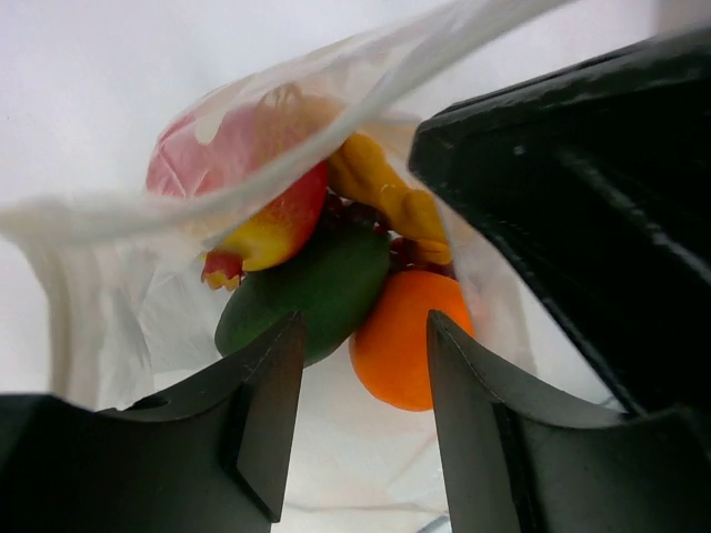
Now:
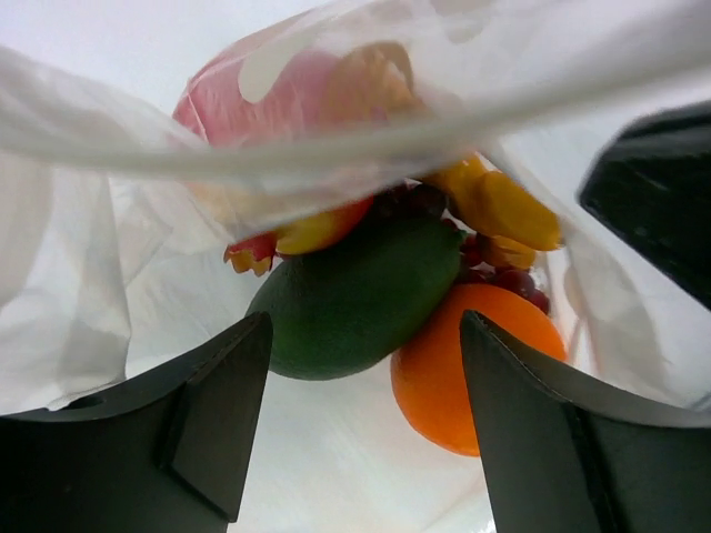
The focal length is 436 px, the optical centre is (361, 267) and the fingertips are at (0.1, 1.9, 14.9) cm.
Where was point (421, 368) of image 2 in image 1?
[372, 339]
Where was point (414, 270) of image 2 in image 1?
[357, 267]
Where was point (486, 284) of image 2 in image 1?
[413, 271]
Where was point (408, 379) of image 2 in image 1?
[364, 354]
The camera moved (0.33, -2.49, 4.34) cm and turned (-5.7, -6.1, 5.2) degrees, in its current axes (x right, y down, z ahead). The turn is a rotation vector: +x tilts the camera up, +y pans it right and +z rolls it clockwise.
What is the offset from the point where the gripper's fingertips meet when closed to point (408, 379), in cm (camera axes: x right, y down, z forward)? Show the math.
Same point in image 1: (364, 354)
Lens distortion: small
Without the rotation = (364, 354) rotated by (5.7, 6.1, -5.2) degrees = (416, 307)
Shift in y = 307 - 379 = -72 px
Pixels from centre = 307 - 267 = 40 px
Depth = (focal length × move down - pixels from centre × move ahead) / shift = (436 × (-2.49) - 40 × 4.34) / (-72) = (-1085.64 - 173.6) / (-72) = -1259.24 / (-72) = 17.5 cm
Right of the camera = (x - centre x) × depth / focal length = (408 - 361) × 17.5 / 436 = 1.9 cm
Down from the camera = (y - centre y) × depth / focal length = (379 - 267) × 17.5 / 436 = 4.5 cm
From the fingertips = (right, down, depth) - fingertips = (1.9, 4.5, 17.5) - (0.1, 1.9, 14.9) = (1.8, 2.6, 2.6) cm
Is that point where the fingertips would close? no
